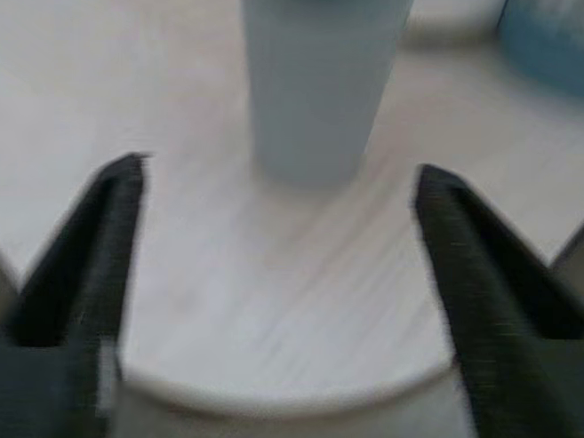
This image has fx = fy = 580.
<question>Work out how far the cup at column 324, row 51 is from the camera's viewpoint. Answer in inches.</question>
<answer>9.6 in</answer>
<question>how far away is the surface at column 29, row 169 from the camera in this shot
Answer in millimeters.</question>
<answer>310 mm</answer>
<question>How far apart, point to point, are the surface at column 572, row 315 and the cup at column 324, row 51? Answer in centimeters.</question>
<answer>17.8 cm</answer>
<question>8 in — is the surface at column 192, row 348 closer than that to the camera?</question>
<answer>No</answer>
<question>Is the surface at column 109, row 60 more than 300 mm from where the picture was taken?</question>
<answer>Yes</answer>
